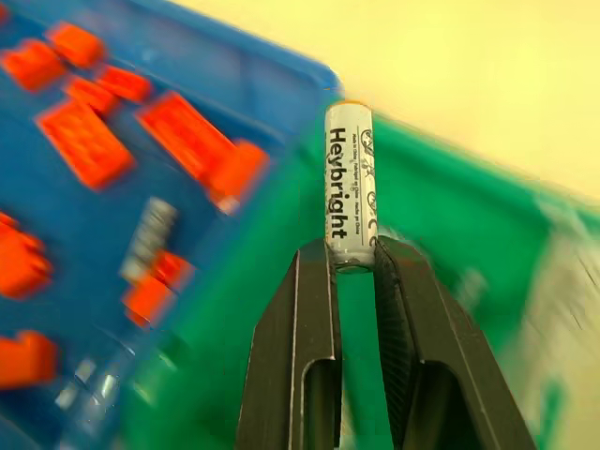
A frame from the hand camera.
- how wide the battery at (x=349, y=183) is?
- Maybe 1.3 cm.
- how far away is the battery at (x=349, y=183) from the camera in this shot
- 9.8 cm, roughly.
